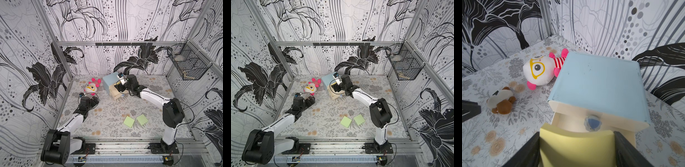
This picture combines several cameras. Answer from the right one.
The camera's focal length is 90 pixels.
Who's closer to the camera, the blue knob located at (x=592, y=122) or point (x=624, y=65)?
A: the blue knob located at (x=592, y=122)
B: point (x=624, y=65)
A
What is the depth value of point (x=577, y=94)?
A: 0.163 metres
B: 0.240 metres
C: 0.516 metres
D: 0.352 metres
A
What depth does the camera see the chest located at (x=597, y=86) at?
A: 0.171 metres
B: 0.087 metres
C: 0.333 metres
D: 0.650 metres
A
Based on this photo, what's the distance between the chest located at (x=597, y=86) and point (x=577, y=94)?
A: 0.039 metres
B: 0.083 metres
A
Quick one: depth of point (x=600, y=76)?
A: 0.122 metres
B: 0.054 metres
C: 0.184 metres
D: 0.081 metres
C
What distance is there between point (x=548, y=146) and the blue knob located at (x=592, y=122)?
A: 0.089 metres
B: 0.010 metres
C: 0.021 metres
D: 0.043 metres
A
